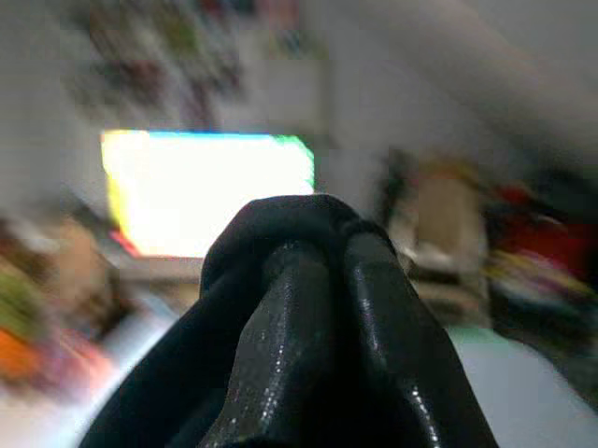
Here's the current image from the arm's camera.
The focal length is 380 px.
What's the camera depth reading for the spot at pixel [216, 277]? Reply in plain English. Maybe 100 millimetres.
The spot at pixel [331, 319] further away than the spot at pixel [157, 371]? no
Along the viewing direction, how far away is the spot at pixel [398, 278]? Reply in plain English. Approximately 74 millimetres.
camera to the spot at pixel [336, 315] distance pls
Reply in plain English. It's 69 millimetres away.
